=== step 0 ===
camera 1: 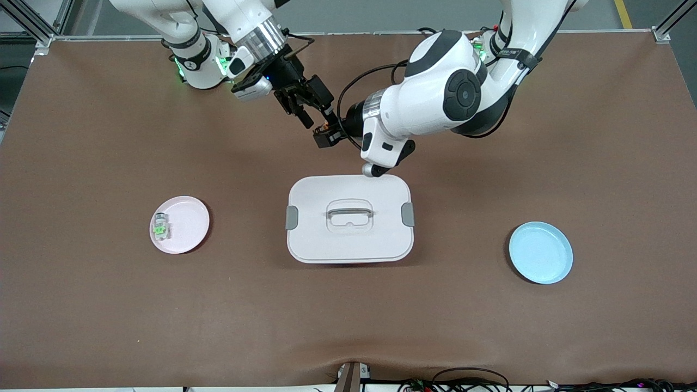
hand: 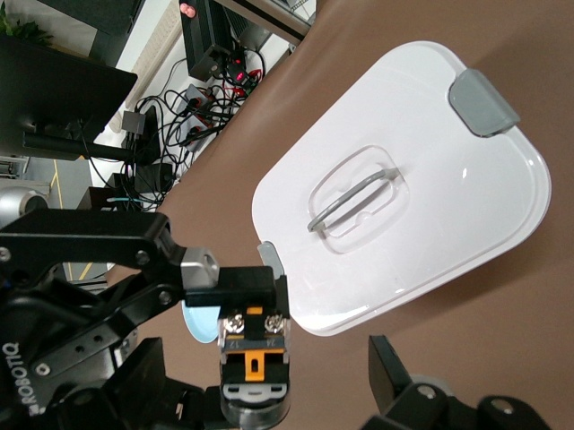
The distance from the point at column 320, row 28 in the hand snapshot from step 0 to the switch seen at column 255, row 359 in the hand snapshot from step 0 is 60.7 centimetres.
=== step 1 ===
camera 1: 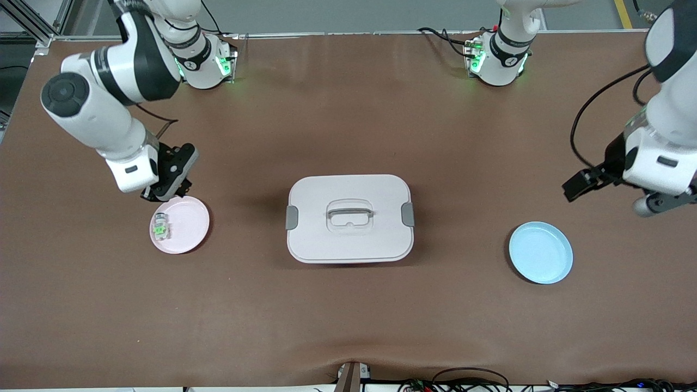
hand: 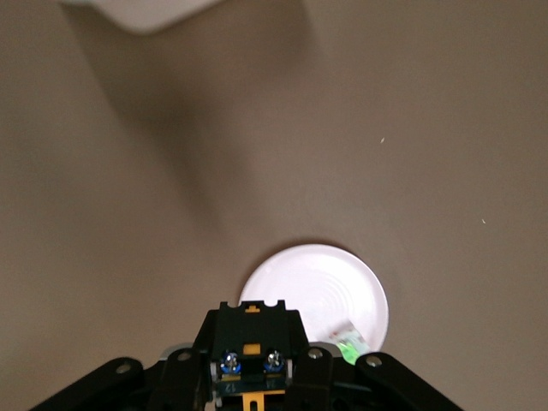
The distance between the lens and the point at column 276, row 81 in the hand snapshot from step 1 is 38.4 centimetres.
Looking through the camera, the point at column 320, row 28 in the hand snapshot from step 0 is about 60.9 centimetres away.
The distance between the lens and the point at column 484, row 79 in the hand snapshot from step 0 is 30.6 centimetres.
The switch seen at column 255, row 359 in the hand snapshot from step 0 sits 15.4 centimetres from the camera.
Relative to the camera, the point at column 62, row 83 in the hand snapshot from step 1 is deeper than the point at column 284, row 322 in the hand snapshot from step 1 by 24.9 centimetres.
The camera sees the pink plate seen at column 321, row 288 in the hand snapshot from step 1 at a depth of 40.5 centimetres.
